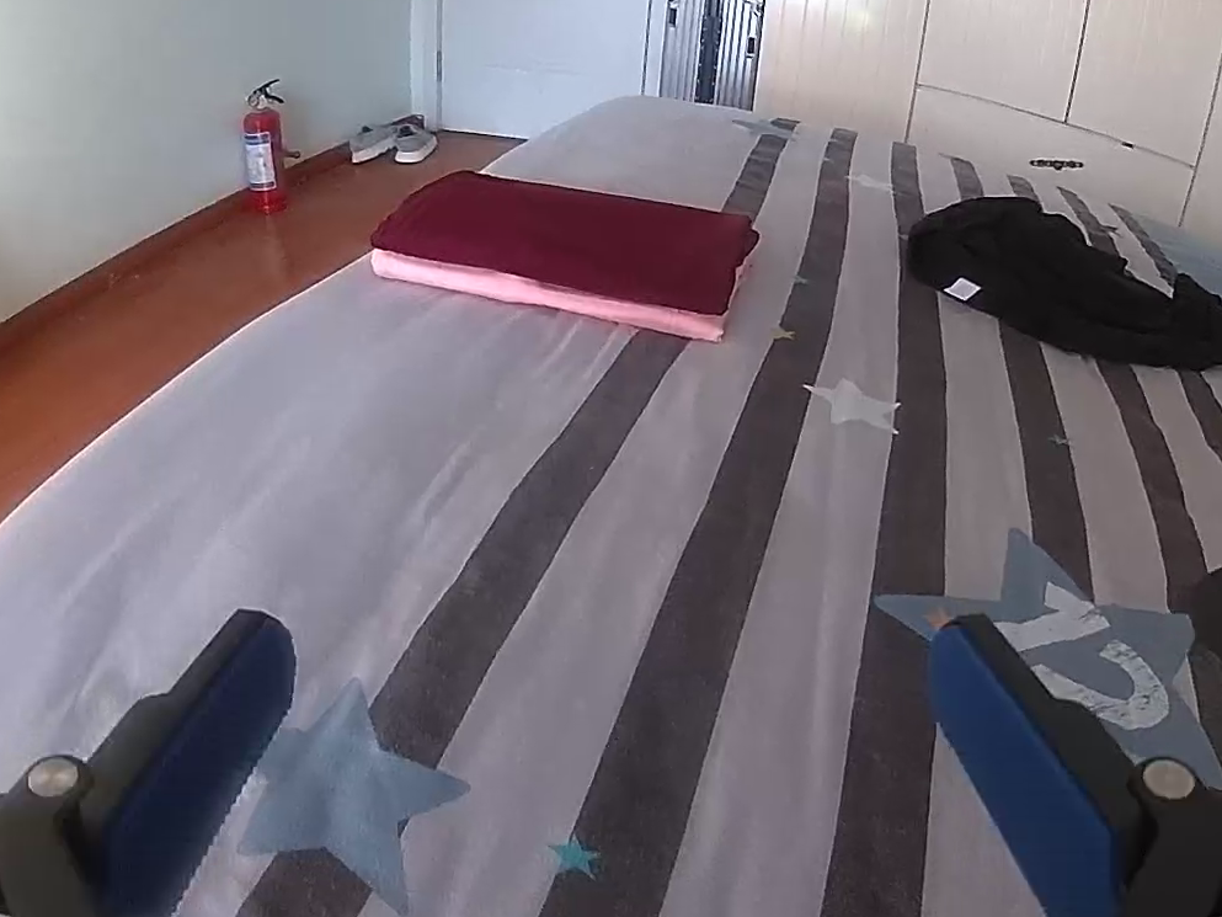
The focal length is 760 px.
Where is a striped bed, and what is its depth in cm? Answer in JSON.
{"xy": [510, 473], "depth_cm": 43.7}
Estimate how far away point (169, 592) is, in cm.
33.3
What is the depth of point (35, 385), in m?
1.19
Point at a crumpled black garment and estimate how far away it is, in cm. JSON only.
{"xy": [1083, 283], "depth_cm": 66.6}
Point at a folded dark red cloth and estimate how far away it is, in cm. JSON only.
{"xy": [566, 233], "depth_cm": 63.0}
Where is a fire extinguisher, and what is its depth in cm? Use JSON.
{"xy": [263, 153], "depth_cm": 185.8}
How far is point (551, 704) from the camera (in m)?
0.31
